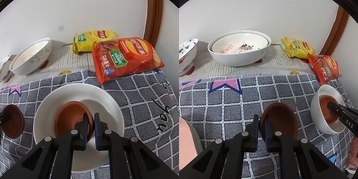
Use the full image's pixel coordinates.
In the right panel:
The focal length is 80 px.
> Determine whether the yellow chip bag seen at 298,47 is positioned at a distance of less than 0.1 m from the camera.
Nope.
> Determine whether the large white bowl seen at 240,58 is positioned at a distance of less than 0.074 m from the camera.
Nope.
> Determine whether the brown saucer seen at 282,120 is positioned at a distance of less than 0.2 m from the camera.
Yep.
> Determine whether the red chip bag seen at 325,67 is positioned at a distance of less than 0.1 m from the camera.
Nope.
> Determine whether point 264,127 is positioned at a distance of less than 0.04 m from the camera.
Nope.
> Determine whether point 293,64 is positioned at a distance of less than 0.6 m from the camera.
Yep.
